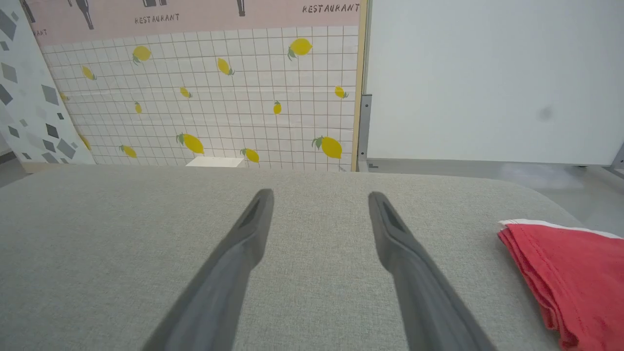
Q1. Range to the garment seen at (x=570, y=272)? (Unit: millimeters)
A1. Close to 207 millimeters.

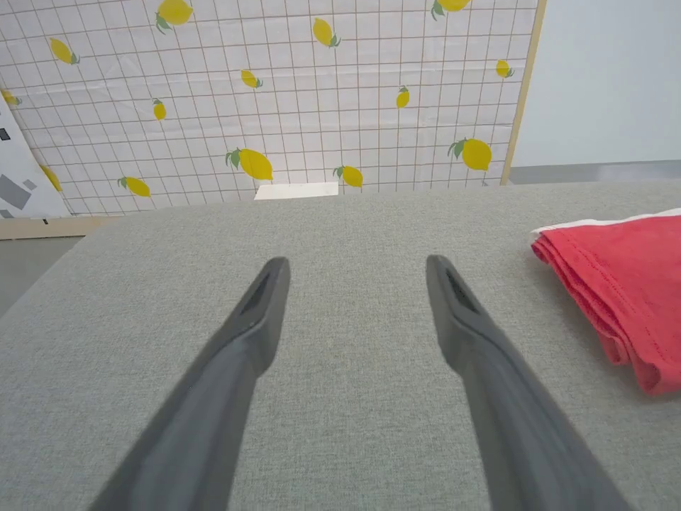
Q2. Range to the lemon-patterned grid panel seen at (x=262, y=99)? (Unit: millimeters)
A2. Close to 814 millimeters.

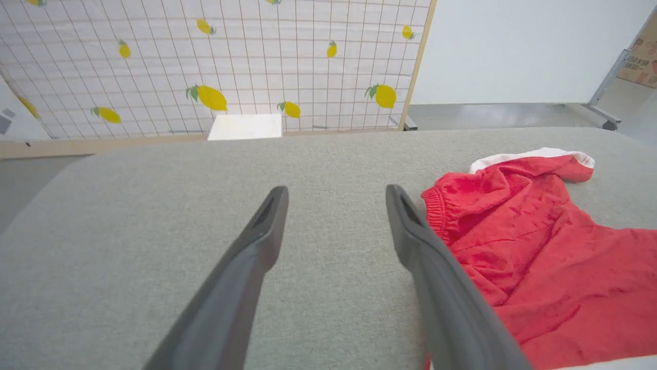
Q3. Range to the garment seen at (x=539, y=252)? (Unit: millimeters)
A3. Close to 241 millimeters.

